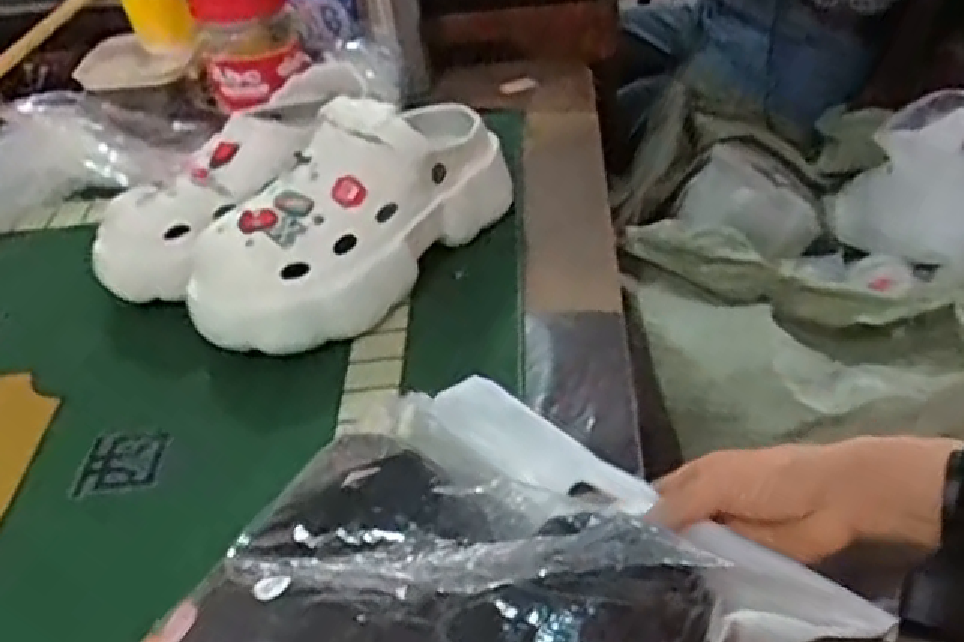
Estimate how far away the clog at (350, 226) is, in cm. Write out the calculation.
Edge pixels: (206, 341), (474, 111)
Physical span ≈ 26.5 cm
Span in the image = √((474 - 206)² + (341 - 111)²) = 353 px
Focal length ≈ 950 px
Distance = focal length × physical span / span in the image = 950 × 26.5 / 353 = 71.3 cm
